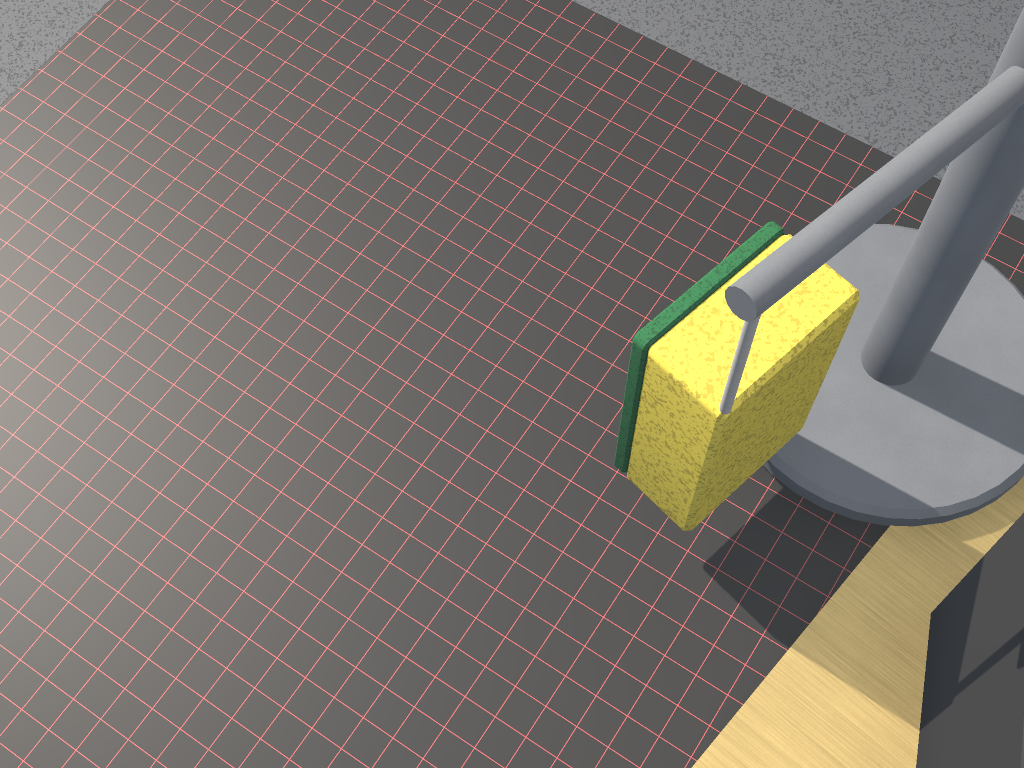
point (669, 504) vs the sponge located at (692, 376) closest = The sponge located at (692, 376)
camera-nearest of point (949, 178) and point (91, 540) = Point (949, 178)
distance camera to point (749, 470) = 19 inches
